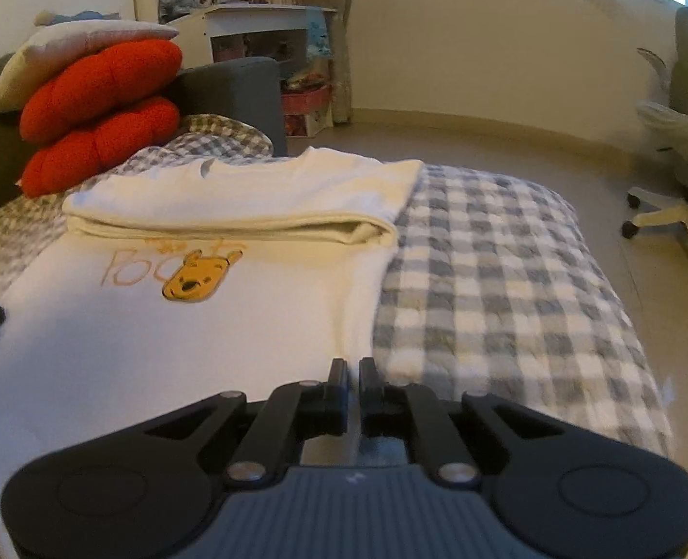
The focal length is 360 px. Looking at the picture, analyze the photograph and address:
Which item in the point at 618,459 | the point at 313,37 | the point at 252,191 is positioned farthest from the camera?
the point at 313,37

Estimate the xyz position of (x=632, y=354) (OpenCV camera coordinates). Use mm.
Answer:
(183, 48, 170)

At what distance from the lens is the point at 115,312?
219mm

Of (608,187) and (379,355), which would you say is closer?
(379,355)

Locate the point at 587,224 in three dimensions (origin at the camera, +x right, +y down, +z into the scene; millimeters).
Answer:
(878, -199, 1072)

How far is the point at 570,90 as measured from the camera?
1.519 meters

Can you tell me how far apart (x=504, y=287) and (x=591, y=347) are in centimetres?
7.0

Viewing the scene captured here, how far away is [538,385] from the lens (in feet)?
0.511

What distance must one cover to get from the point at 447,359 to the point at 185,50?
143.4cm

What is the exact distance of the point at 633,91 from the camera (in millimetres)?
1314

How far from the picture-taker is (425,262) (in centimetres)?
24.2

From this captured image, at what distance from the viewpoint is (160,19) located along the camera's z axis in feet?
3.375

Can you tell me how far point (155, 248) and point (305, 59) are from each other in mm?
1872

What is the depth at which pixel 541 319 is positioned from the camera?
19.1 centimetres

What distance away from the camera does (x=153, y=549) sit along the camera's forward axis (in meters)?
0.034

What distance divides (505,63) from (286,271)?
6.737ft

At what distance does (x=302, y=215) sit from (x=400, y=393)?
0.184 metres

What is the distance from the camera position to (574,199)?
4.040 feet

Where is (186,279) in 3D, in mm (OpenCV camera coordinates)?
(-115, 0, 244)

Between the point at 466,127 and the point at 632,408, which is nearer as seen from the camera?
the point at 632,408

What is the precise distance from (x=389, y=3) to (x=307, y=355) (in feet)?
7.304

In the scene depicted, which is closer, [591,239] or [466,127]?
[591,239]

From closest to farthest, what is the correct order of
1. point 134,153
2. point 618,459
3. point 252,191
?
point 618,459 → point 252,191 → point 134,153
